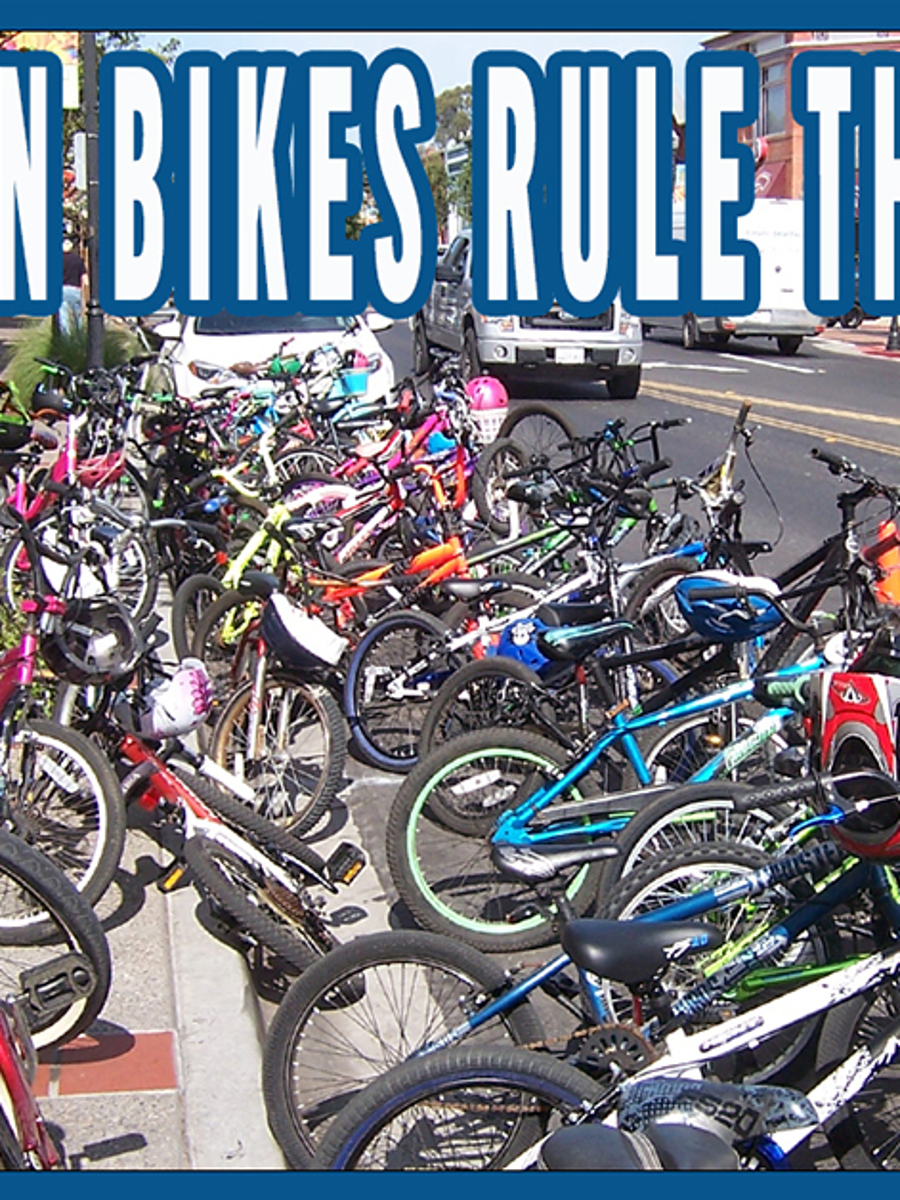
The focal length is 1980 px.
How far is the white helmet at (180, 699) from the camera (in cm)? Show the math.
Endpoints: (182, 660), (182, 736)
True span ≈ 21.9 cm
Span in the image = 736 - 660 = 76 px
Depth = focal length · true span / span in the image = 1980 · 21.9 / 76 = 570.6 cm
